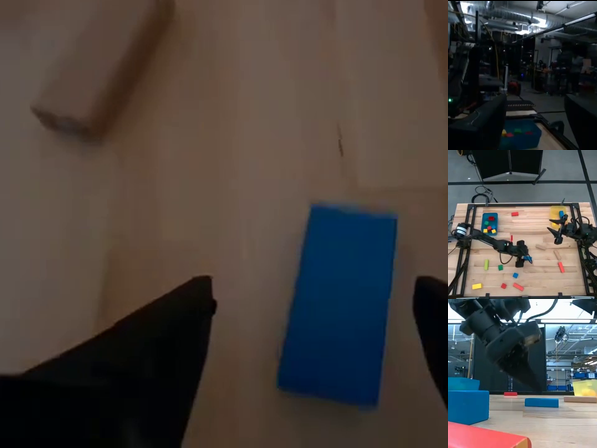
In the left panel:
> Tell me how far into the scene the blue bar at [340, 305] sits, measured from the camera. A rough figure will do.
approx. 12cm
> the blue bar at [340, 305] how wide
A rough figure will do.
approx. 3cm
